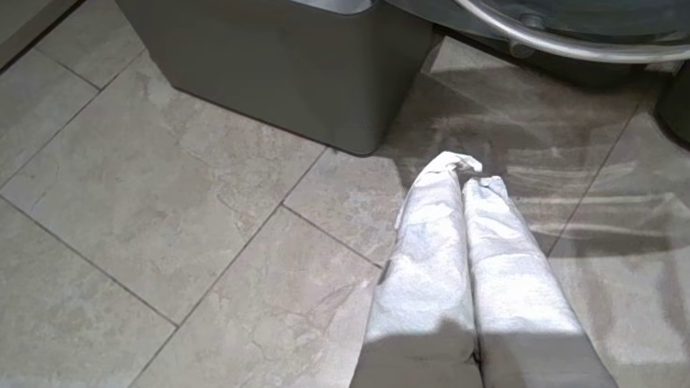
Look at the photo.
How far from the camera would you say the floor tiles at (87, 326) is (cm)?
Roughly 79.6 cm.
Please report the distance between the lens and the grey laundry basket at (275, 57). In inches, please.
Roughly 28.3 in.
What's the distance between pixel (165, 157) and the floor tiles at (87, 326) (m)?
Roughly 0.250 m.
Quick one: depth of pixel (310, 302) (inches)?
Roughly 31.0 in.
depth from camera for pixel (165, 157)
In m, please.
Roughly 0.895 m.
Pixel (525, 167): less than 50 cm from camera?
No.
